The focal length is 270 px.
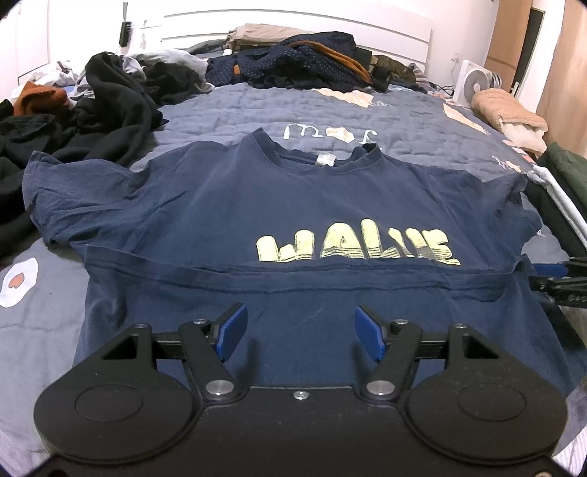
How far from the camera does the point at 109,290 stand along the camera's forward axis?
17.6 cm

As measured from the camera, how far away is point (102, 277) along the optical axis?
0.177m

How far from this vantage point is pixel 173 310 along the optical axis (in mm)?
188

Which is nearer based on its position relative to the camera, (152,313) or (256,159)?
(152,313)

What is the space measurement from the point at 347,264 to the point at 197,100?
0.575 meters

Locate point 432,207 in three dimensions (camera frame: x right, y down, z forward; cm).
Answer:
(18.7, -4.8, 35.4)

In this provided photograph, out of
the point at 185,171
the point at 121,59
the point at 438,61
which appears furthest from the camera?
the point at 438,61

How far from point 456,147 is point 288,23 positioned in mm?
1355

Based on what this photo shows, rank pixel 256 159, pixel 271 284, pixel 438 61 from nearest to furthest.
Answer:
pixel 271 284 < pixel 256 159 < pixel 438 61

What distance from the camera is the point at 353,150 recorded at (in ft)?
1.496

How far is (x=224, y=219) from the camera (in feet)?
0.907

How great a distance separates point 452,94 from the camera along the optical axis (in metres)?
1.481

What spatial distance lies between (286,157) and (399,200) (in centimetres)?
17.3

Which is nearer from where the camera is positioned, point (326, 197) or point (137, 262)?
point (137, 262)

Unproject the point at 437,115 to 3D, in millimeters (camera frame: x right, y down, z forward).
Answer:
(479, -439, 796)

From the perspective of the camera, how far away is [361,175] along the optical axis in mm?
369

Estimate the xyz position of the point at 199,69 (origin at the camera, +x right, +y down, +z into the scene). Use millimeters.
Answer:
(-270, -457, 589)

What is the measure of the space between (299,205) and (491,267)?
248 mm

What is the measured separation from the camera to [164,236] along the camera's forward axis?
244mm

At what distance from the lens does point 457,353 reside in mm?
71

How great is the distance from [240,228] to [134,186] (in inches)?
5.94

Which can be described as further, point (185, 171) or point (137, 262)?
point (185, 171)

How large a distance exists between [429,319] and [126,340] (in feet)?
0.723
